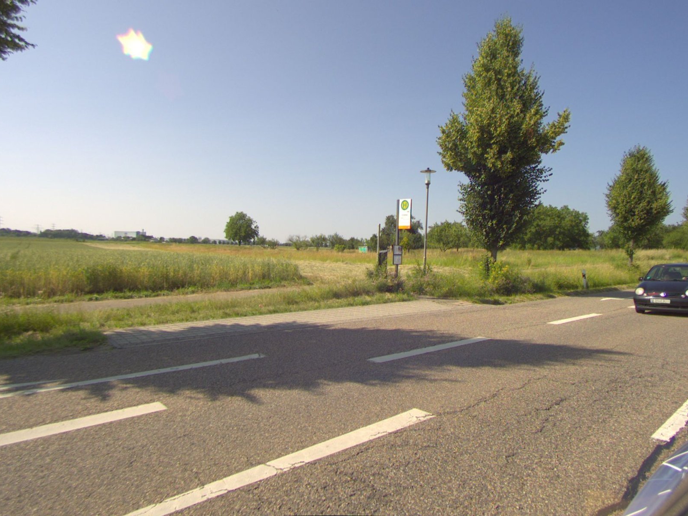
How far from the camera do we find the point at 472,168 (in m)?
18.8

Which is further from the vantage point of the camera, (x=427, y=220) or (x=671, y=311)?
(x=427, y=220)

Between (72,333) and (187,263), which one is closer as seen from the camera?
(72,333)

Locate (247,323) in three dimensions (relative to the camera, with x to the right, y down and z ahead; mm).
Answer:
(-2130, 1387, 9418)

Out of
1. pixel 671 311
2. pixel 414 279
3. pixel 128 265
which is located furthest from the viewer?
pixel 414 279

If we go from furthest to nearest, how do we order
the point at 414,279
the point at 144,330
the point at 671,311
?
the point at 414,279 → the point at 671,311 → the point at 144,330

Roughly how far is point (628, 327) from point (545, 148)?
9.79 metres

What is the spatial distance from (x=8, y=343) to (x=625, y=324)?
1218 cm

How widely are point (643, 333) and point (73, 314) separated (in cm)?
1164

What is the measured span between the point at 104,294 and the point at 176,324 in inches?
217

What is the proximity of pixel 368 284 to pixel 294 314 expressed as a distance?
14.8 feet

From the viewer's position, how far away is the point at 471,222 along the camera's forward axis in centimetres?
1958

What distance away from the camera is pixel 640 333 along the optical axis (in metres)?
8.75

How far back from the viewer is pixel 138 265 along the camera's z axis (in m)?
15.5

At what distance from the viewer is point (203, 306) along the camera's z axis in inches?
427

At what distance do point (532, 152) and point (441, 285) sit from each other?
6604 mm

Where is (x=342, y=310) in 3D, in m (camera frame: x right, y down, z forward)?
(-0.04, 1.36, 11.65)

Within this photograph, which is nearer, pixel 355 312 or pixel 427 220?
pixel 355 312

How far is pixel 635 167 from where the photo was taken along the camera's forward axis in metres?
32.3

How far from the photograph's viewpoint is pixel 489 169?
18337 millimetres

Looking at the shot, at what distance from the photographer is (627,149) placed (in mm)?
33434

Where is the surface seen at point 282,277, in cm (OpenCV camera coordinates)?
(-260, 79, 1803)

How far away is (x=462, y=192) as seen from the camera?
19876 mm
